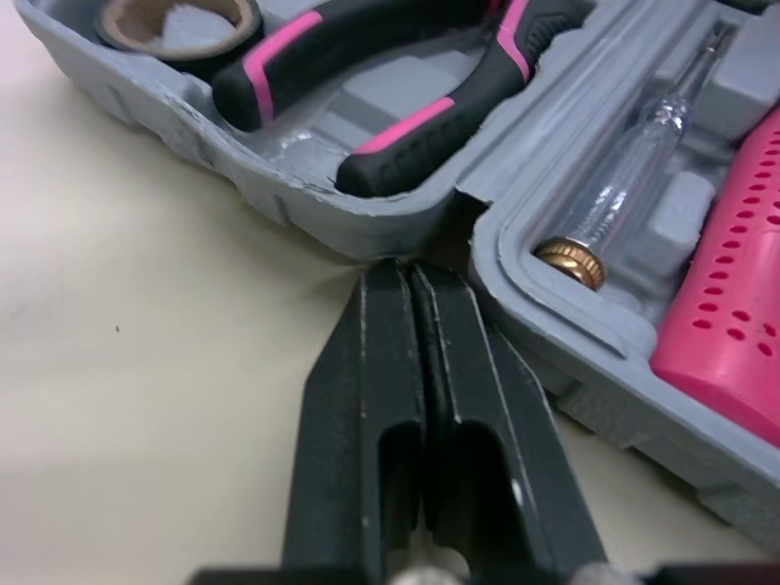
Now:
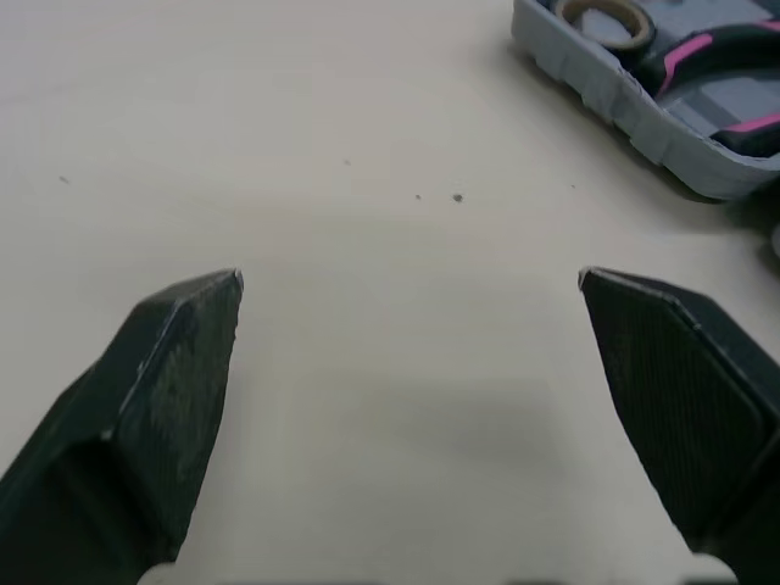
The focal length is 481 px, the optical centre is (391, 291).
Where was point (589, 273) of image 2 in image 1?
on the gripper
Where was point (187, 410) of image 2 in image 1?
on the gripper
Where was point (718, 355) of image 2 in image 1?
on the gripper
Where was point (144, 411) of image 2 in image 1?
on the gripper
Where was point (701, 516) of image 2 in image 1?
on the gripper
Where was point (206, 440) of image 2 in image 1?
on the gripper
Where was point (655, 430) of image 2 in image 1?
on the gripper
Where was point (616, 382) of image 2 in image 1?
on the gripper
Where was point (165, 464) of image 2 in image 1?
on the gripper
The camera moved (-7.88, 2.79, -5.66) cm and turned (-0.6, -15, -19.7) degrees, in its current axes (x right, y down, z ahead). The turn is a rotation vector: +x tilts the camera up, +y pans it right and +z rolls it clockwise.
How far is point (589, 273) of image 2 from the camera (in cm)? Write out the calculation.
Match in image 1: it moves with the camera, so can't triangulate
Depth ≈ 9.5 cm
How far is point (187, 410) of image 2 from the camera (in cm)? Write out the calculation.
Match in image 1: it moves with the camera, so can't triangulate
Depth ≈ 6.9 cm
